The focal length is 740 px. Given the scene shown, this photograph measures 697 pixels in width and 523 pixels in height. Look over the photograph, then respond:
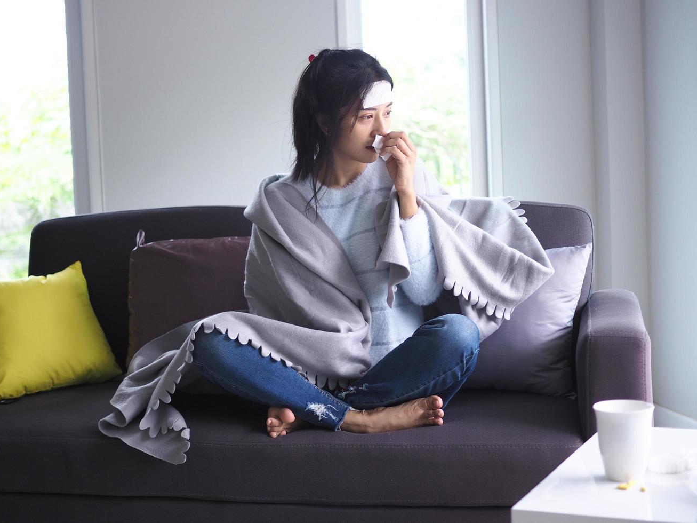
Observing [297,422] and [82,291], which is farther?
[82,291]

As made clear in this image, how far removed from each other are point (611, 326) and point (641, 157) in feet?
4.82

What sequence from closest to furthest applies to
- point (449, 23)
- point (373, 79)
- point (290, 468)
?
point (290, 468)
point (373, 79)
point (449, 23)

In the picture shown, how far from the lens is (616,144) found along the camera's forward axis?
9.07 ft

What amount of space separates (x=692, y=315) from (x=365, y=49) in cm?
166

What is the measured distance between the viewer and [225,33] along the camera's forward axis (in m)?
3.05

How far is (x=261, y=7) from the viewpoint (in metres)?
3.04

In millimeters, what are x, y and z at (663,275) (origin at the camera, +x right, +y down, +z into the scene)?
(1140, 49, 2671)

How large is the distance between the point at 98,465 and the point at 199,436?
237 millimetres

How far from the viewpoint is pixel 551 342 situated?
1749 mm

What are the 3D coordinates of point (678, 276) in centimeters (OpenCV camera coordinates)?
(115, 5, 257)

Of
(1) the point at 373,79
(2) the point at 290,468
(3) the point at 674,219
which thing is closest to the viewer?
(2) the point at 290,468

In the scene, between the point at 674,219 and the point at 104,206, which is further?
the point at 104,206

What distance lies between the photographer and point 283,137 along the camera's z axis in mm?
3064

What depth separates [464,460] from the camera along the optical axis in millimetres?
1443

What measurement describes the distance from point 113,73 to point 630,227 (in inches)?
85.4

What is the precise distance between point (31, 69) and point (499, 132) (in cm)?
207

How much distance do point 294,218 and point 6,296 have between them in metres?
0.83

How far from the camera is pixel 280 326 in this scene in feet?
5.45

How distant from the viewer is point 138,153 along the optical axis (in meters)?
3.09

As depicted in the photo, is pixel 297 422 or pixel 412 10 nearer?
pixel 297 422

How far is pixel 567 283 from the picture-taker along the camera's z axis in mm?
1813

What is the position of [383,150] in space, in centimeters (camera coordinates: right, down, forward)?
(9, -27, 180)
